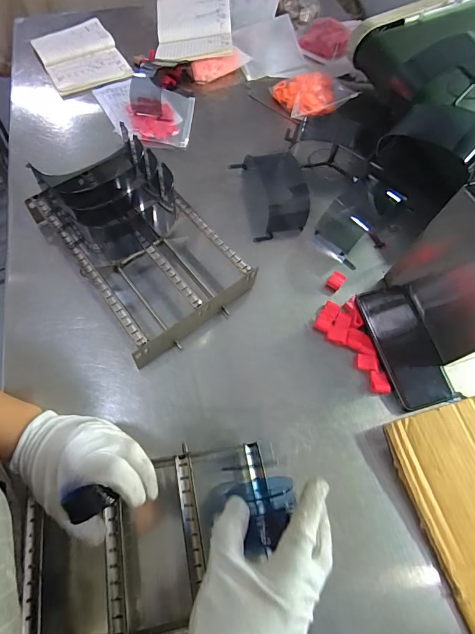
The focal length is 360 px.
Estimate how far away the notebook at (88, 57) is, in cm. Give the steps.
Opposite edges: (43, 67), (114, 42)
True size across the line of sight ≈ 17.1 cm
Apparent size = √((114 - 43)² + (67 - 42)²) = 75 px
Depth = focal length · true size / apparent size = 360 · 17.1 / 75 = 82.1 cm
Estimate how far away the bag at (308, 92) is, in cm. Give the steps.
Opposite edges: (270, 89), (355, 94)
True size across the line of sight ≈ 17.7 cm
Apparent size = √((355 - 270)² + (94 - 89)²) = 85 px
Depth = focal length · true size / apparent size = 360 · 17.7 / 85 = 75.0 cm
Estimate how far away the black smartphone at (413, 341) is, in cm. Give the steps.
Opposite edges: (377, 288), (430, 406)
True size across the line of sight ≈ 17.7 cm
Apparent size = √((430 - 377)² + (406 - 288)²) = 129 px
Depth = focal length · true size / apparent size = 360 · 17.7 / 129 = 49.4 cm
